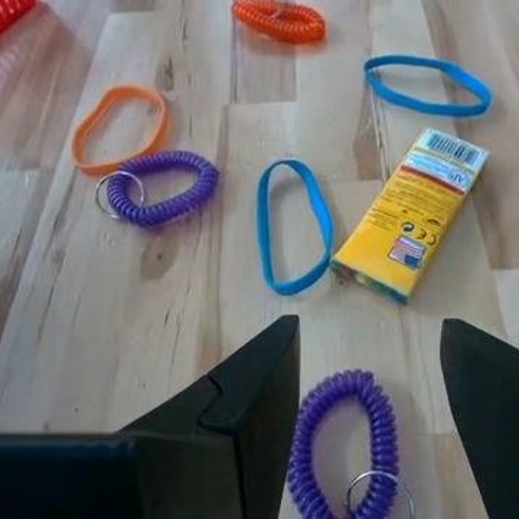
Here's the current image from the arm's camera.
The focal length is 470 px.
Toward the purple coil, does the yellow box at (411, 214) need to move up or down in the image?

Down

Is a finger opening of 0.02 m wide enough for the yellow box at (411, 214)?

Nope

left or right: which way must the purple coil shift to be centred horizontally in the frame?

Left

